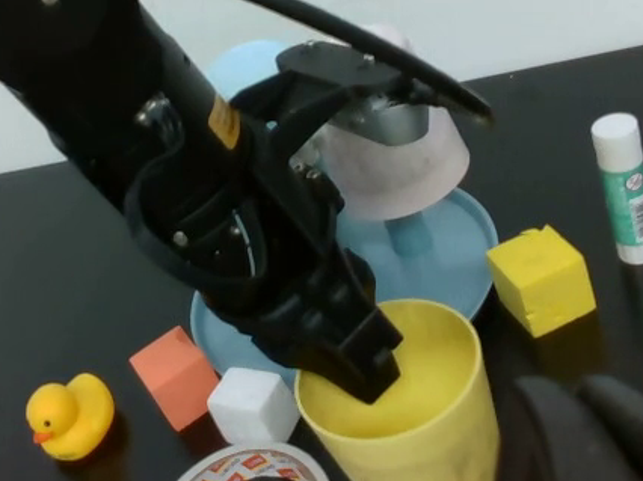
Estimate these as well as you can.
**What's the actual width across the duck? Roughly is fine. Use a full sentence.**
The duck is approximately 4 cm in width.

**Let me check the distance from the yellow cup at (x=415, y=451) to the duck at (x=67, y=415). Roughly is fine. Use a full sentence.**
distance from the yellow cup at (x=415, y=451) to the duck at (x=67, y=415) is roughly 20 cm

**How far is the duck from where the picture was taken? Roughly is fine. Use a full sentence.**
Measured from the camera, the duck is 45 cm away.

